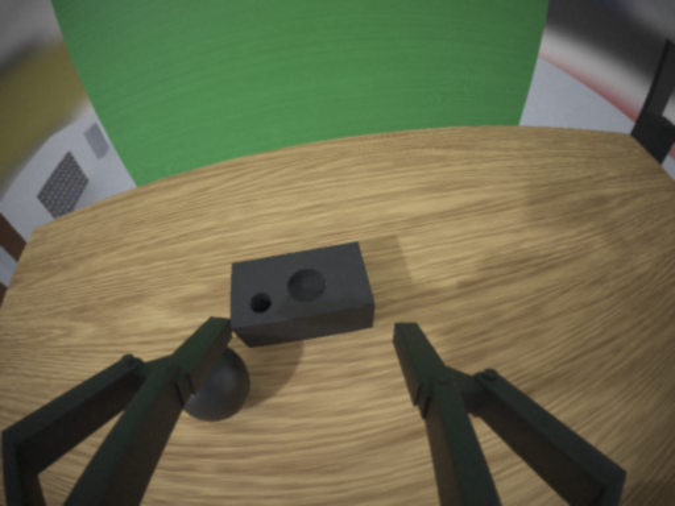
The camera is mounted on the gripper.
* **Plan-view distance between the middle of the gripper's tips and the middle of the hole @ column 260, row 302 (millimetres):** 41
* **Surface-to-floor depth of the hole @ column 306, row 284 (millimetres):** 8
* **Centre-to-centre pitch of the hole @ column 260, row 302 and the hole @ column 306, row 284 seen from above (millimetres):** 26
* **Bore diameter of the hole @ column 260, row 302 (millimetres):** 12
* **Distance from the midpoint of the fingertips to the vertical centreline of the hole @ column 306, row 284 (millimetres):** 37
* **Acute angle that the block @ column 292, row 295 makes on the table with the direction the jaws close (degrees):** 10
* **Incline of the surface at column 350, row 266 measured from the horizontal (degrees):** 0
